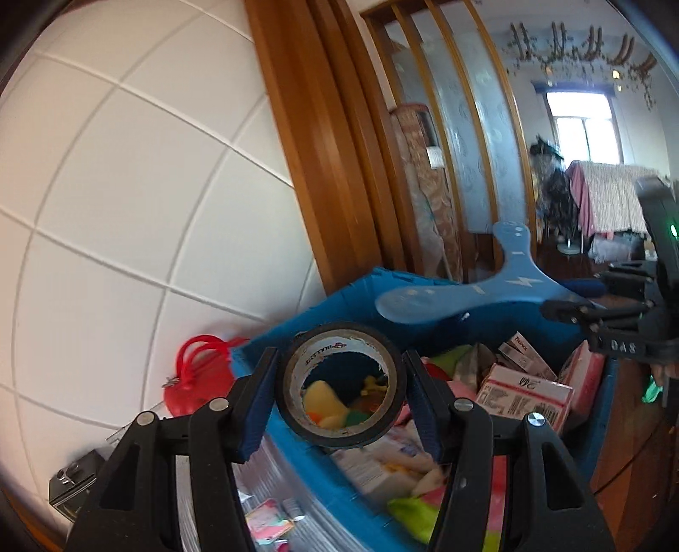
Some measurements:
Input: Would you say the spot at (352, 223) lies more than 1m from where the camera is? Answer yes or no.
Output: no
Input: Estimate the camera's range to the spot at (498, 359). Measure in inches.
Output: 14.4in
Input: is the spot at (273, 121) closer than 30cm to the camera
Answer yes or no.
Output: no
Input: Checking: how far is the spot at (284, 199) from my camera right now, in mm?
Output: 755mm
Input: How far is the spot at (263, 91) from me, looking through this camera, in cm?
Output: 63.1cm
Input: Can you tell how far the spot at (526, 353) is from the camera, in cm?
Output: 30.2cm
